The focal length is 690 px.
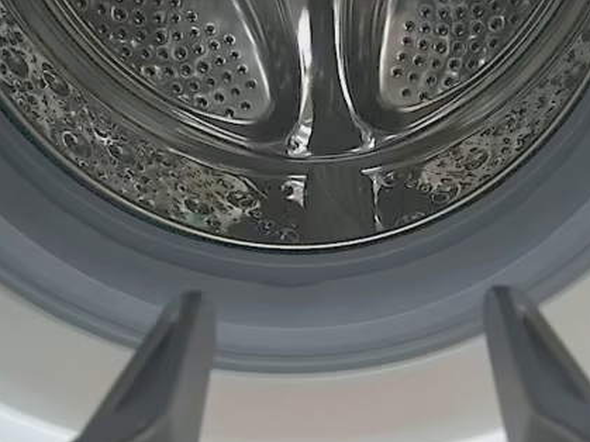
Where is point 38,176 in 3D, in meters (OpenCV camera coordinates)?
(-0.103, -0.017, 0.285)

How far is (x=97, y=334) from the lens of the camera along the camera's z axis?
0.323 m

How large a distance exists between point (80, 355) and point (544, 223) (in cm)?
21.9

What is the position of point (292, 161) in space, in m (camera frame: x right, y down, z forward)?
(-0.002, -0.056, 0.670)

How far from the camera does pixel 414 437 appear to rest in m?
0.344

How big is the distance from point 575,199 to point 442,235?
0.057 metres

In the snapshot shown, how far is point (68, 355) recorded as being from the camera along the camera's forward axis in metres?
0.328

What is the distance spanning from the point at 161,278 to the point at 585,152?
0.610ft

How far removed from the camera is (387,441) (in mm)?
346

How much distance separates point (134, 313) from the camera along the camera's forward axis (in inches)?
12.46

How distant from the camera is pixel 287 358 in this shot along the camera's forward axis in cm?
32.9

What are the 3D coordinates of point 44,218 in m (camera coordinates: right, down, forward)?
(-0.103, 0.000, 0.291)

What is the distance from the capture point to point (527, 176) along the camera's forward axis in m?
0.284

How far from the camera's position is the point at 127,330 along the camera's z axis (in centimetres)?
32.0

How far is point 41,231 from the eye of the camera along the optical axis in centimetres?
29.4
